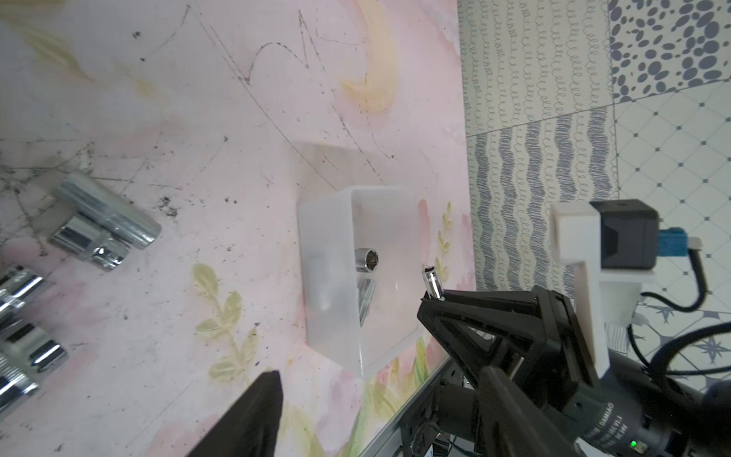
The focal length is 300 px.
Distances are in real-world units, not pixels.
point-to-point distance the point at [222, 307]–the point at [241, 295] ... 16 millimeters
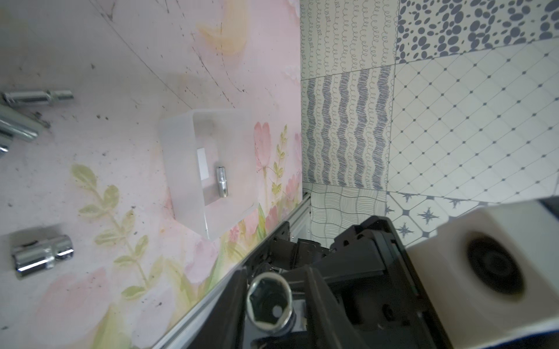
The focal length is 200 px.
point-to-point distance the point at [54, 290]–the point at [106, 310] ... 55 millimeters
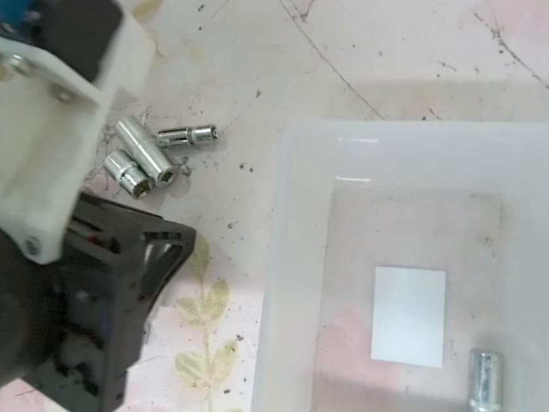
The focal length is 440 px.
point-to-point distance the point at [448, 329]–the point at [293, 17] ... 193 millimeters
